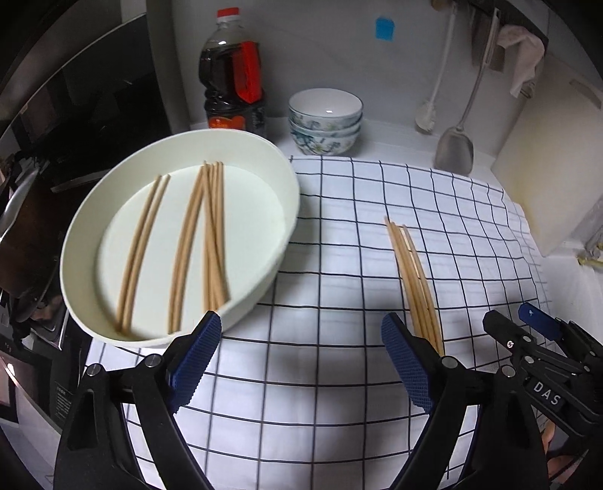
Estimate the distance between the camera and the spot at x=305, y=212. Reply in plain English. The spot at x=305, y=212 is at a depth of 0.295m.
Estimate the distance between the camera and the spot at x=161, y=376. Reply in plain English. The spot at x=161, y=376 is at a depth of 0.062m.
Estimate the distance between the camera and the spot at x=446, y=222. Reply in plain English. The spot at x=446, y=222 is at a depth of 0.302m.
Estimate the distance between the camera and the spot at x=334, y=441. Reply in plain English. The spot at x=334, y=441 is at a depth of 0.152m.
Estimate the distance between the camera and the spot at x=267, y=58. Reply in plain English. The spot at x=267, y=58 is at a depth of 0.288m.
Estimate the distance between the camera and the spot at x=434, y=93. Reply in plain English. The spot at x=434, y=93 is at a depth of 0.306m.
